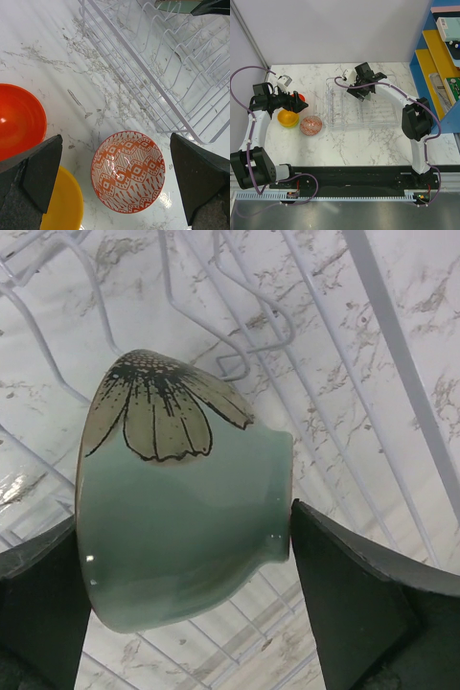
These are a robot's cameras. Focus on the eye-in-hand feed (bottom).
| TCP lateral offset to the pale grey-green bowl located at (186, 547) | left 0.003 metres |
